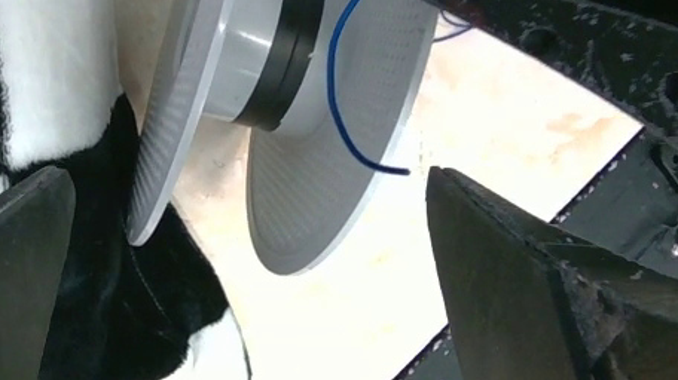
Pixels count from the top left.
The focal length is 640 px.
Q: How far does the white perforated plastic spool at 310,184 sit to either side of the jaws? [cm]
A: right: 2.4
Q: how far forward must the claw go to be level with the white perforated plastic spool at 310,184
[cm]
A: 5.6
